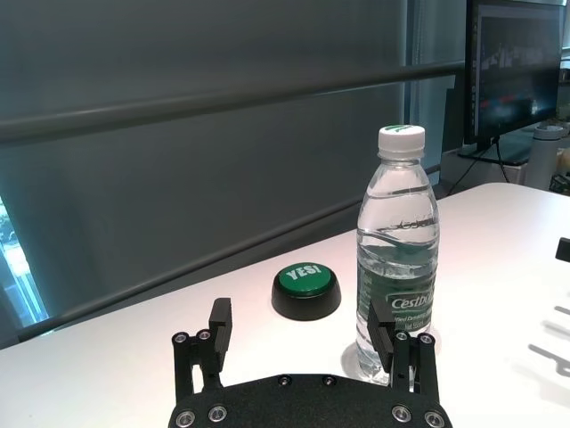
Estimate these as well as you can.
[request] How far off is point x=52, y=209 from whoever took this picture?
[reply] roughly 27.1 in
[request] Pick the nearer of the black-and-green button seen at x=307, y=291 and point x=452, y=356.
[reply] point x=452, y=356
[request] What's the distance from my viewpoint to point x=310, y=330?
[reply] roughly 15.2 in
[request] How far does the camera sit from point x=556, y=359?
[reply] roughly 12.6 in
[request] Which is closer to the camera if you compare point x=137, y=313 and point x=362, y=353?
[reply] point x=362, y=353
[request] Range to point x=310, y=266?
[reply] roughly 17.1 in
